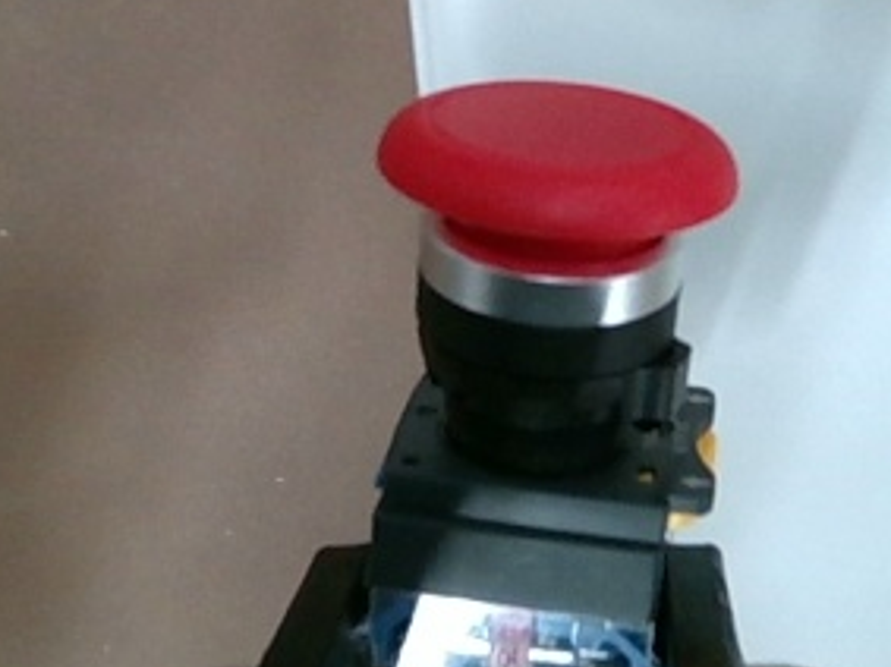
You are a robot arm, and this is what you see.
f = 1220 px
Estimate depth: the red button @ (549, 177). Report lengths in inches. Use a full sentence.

The distance from the camera to the red button @ (549, 177) is 4.9in.

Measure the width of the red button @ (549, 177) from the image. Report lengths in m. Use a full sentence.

A grasp on the red button @ (549, 177) requires a jaw opening of about 0.037m.

